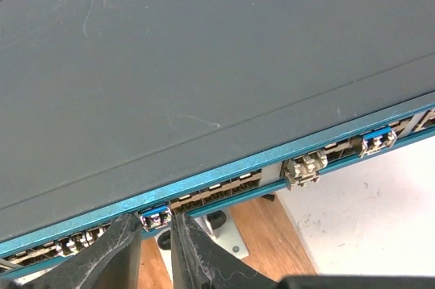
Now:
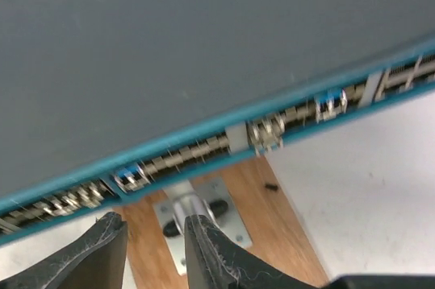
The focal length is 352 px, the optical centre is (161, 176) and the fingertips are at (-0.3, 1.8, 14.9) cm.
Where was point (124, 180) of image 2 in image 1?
[147, 219]
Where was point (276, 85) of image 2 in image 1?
[322, 121]
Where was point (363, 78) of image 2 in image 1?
[414, 114]
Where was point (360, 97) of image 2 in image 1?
[402, 129]
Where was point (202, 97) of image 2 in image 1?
[237, 129]
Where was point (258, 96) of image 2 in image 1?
[304, 133]
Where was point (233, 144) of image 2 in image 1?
[264, 176]
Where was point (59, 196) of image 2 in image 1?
[72, 236]
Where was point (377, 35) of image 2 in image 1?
[429, 68]
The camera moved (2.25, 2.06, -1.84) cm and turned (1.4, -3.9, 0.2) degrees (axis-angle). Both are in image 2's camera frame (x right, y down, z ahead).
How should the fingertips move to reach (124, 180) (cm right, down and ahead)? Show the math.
In image 1: (147, 219)
Lens distortion: small
With the camera's turn undone = (147, 219) rotated by (-1.4, 3.9, -0.2) degrees = (171, 228)
Shift in y = 228 - 180 = 48 px
Pixels from centre = 228 - 176 = 52 px
Depth = (focal length · move down - pixels from centre · move ahead) / shift = (352 · 2.06 - 52 · (-1.84)) / 48 = (725.12 - (-95.68)) / 48 = 820.8 / 48 = 17.1 cm
Right of the camera = (x - centre x) · depth / focal length = (124 - 161) · 17.1 / 352 = -1.8 cm
Down from the camera = (y - centre y) · depth / focal length = (180 - 176) · 17.1 / 352 = 0.2 cm
Offset = (right, down, depth) - fingertips = (-1.8, 0.2, 17.1) - (-0.3, 1.8, 14.9) = (-1.5, -1.6, 2.2) cm
Between the fingers? no
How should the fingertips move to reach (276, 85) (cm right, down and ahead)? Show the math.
In image 1: (322, 121)
Lens distortion: small
With the camera's turn undone = (322, 121) rotated by (-1.4, 3.9, -0.2) degrees = (351, 127)
Shift in x = 351 - 276 = 75 px
Pixels from centre = 351 - 161 = 190 px
Depth = (focal length · move right - pixels from centre · move ahead) / shift = (352 · 2.25 - 190 · (-1.84)) / 75 = (792 - (-349.6)) / 75 = 1141.6 / 75 = 15.2 cm
Right of the camera = (x - centre x) · depth / focal length = (276 - 161) · 15.2 / 352 = 5.0 cm
Down from the camera = (y - centre y) · depth / focal length = (85 - 176) · 15.2 / 352 = -3.9 cm
Offset = (right, down, depth) - fingertips = (5.0, -3.9, 15.2) - (-0.3, 1.8, 14.9) = (5.3, -5.7, 0.3) cm
Between the fingers? no
